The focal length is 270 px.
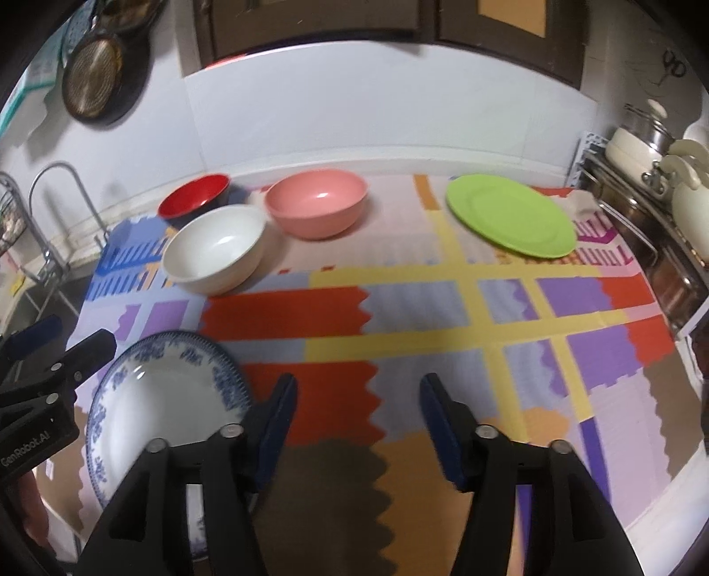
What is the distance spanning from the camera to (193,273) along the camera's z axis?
283 mm

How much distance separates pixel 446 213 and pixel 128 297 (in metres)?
0.470

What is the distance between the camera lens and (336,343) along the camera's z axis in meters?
0.237

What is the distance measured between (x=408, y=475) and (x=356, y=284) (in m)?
0.186

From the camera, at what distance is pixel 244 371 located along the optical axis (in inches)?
8.64

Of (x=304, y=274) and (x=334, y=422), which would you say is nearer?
(x=334, y=422)

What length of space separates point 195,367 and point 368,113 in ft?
1.333

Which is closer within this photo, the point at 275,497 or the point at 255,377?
the point at 275,497

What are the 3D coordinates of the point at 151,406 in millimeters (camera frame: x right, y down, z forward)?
(-197, 96, 191)

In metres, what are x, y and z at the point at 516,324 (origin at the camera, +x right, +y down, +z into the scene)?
(0.158, 0.020, 0.242)

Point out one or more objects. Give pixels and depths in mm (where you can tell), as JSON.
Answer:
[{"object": "pink bowl", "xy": [317, 202], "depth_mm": 349}, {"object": "kettle", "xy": [683, 195]}, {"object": "white bowl", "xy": [215, 248], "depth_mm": 302}, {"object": "green plate", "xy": [510, 215], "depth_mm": 356}, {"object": "red bowl", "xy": [195, 197], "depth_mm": 355}]

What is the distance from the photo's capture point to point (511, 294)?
0.873ft

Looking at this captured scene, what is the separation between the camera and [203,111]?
29.5 cm

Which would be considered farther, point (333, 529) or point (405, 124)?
point (405, 124)

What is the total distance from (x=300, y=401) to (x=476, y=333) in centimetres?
16.7

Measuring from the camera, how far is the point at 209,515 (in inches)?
1.64

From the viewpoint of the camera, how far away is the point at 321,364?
0.224 meters

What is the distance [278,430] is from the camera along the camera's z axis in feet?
0.276
